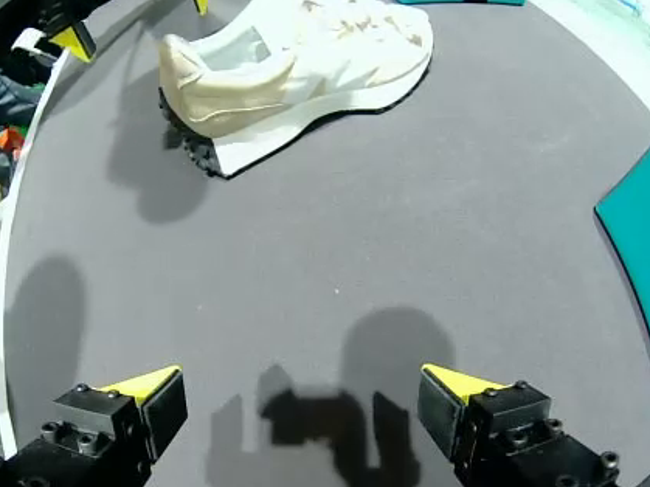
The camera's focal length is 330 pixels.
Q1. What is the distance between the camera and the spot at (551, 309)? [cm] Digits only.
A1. 20.5

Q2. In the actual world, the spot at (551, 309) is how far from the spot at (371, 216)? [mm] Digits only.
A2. 161

